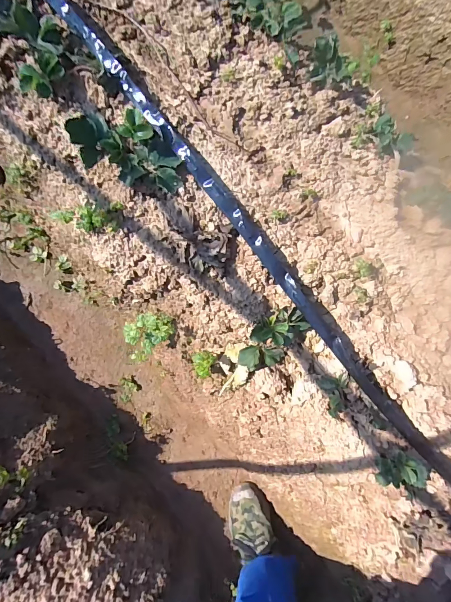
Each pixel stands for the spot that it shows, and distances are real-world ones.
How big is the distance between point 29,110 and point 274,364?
2.159ft

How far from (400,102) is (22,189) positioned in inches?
39.45

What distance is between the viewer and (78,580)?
2.033ft

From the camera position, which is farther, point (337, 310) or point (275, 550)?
point (275, 550)

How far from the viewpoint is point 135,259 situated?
2.189ft

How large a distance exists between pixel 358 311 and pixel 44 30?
2.409 feet

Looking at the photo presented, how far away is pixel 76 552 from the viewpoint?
0.641 m

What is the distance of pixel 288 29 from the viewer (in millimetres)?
666

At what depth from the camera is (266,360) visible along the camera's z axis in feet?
2.142

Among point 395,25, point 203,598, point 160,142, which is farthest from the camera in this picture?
point 395,25

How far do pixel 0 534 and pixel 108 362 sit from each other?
38.4 cm

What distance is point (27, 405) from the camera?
29.37 inches

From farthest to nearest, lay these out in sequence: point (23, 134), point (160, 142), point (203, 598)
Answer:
point (203, 598) → point (23, 134) → point (160, 142)

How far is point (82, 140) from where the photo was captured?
1.897ft

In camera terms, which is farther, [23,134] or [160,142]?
[23,134]

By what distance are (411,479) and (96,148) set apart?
76.8 centimetres

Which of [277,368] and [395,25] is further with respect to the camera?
[395,25]

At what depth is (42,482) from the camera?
66.2cm

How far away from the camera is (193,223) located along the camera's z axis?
0.630m

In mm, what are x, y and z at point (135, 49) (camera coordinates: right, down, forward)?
(-174, -484, 684)

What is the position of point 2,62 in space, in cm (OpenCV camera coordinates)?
(-42.1, -44.9, 66.9)

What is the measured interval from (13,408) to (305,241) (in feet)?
2.188

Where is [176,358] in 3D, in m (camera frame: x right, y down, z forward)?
(-0.106, 0.124, 0.772)
